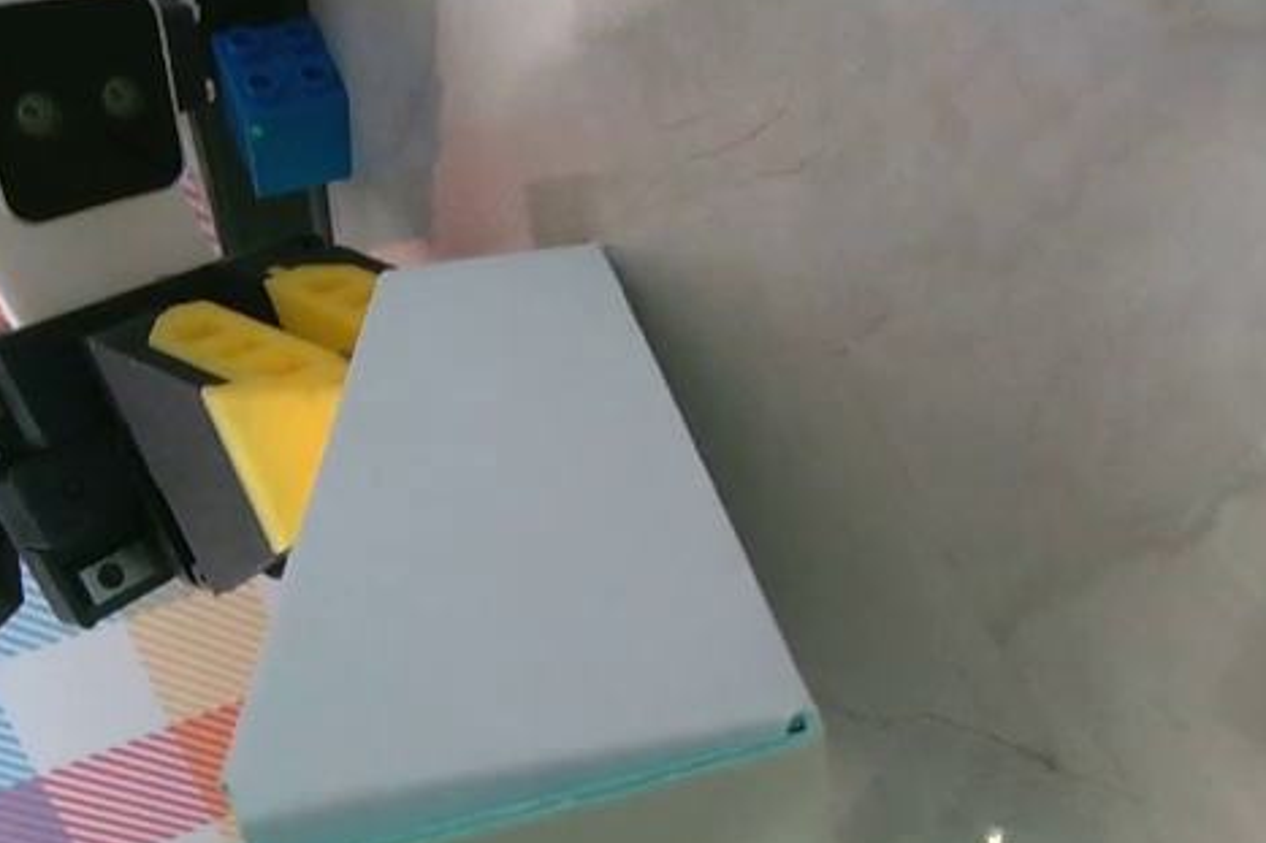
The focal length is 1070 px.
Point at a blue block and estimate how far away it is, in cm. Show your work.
Pixel: (283, 88)
Endpoints: (231, 118), (344, 90)
Size in the image = √((344 − 231)² + (118 − 90)²) = 116 px
Physical size ≈ 3.5 cm
Depth = focal length × physical size / size in the image = 1070 × 3.5 / 116 = 32.3 cm
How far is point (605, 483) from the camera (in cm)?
10.5
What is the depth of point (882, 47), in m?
0.113
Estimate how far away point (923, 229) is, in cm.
11.7
